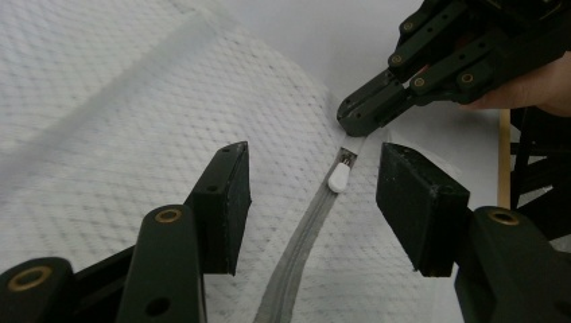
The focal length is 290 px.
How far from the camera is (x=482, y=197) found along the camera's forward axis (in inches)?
8.41

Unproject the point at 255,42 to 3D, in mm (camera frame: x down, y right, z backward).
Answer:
(-81, -21, -198)

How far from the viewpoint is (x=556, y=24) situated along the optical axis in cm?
13.4

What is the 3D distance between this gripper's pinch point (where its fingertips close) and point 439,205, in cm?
4.9

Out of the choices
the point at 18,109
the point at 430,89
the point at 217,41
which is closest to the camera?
the point at 18,109

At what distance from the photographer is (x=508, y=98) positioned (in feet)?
0.566

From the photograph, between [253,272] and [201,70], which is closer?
[253,272]

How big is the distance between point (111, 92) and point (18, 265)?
11.3 cm

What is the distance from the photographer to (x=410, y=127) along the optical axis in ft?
0.713

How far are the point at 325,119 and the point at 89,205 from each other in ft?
0.440

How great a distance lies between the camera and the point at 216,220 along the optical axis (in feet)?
0.250

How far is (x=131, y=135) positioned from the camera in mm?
142

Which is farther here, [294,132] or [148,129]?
[294,132]

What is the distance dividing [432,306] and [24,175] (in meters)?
0.206

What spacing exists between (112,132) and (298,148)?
97mm

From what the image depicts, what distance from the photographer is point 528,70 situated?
14.9 cm

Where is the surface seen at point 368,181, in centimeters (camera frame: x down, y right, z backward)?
(1.2, 5.1, -17.9)

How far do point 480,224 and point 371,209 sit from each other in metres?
0.105

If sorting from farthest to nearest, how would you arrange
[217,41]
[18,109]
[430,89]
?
[217,41] > [430,89] > [18,109]

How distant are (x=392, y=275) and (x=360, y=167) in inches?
2.50

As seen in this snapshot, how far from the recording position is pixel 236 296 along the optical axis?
0.415 ft

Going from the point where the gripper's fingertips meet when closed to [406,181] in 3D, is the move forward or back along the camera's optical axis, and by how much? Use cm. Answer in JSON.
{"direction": "back", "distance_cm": 2.5}

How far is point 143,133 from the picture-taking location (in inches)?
5.70

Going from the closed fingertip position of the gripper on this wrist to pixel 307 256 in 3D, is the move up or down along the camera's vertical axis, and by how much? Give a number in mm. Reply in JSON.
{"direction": "down", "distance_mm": 45}

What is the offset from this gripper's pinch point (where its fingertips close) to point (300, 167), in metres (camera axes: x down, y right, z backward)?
(0.001, -0.001, -0.056)

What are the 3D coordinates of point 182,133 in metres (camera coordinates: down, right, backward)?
(-0.015, -0.054, -0.152)

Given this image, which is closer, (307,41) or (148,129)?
(148,129)
